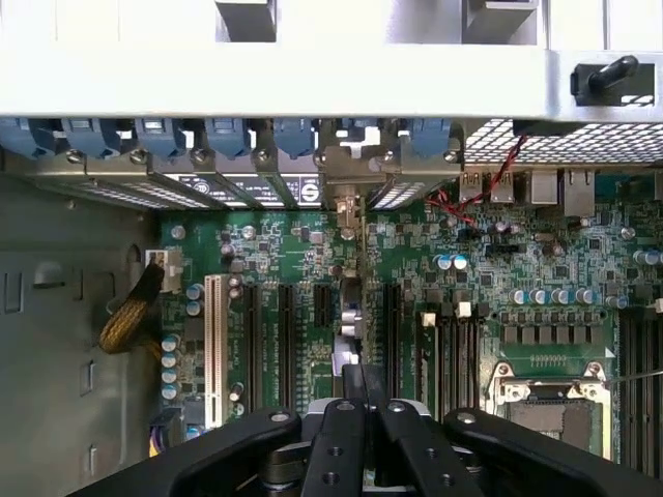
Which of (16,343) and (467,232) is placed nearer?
(16,343)

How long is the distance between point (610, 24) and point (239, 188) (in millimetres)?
277

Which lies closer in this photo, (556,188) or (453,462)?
(453,462)

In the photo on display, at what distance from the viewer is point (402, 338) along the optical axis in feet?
0.80

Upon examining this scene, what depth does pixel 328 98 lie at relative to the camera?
9.1cm

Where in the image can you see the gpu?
[350, 316]

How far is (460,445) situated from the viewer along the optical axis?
9.9cm

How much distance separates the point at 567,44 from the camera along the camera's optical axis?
10.61 inches

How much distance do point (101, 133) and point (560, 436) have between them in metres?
0.28

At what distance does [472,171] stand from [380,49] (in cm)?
14.9

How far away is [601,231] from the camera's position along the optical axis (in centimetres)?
24.5

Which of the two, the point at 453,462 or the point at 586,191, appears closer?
the point at 453,462

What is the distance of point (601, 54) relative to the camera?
94 millimetres

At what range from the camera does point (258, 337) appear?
0.24 m

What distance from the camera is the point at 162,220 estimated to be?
0.24 metres

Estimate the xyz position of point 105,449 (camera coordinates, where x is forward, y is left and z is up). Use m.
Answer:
(0.193, 0.108, -0.094)

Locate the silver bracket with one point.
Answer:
(346, 201)

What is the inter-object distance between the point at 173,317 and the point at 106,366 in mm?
51

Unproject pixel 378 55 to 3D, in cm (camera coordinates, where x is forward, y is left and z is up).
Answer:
(9.1, -1.1, 4.4)
